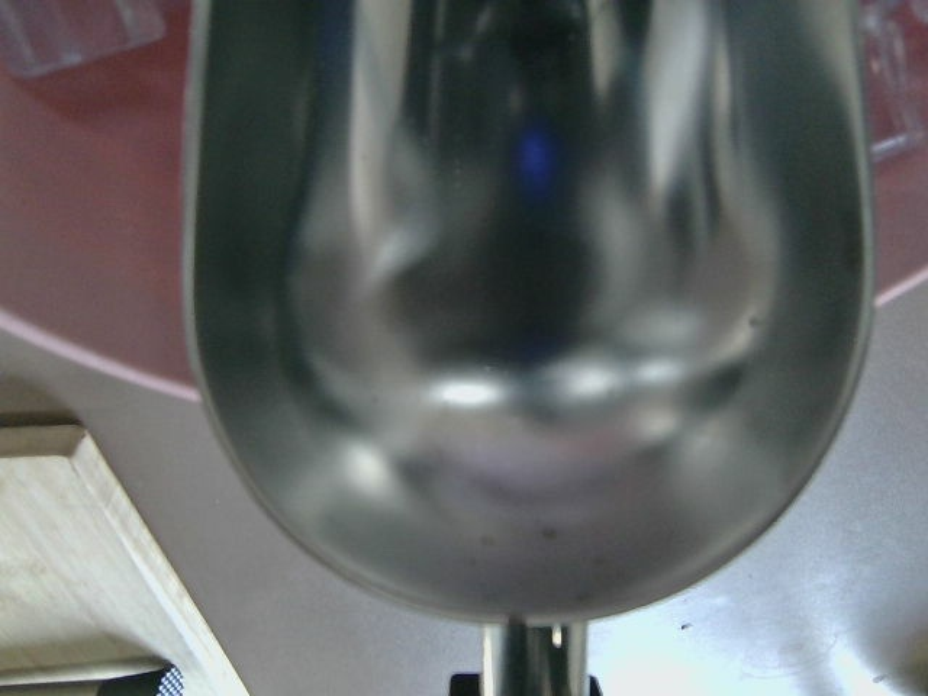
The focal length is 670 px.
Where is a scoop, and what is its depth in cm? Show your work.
Position in the image: (529, 260)
Opposite edges: (193, 348), (863, 348)
Span in pixels = 863 − 193 = 670 px
True span ≈ 11.9 cm
Depth = focal length × true span / span in pixels = 670 × 11.9 / 670 = 11.9 cm
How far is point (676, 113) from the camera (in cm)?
11.7
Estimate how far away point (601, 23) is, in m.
0.112
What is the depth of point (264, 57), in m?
0.108
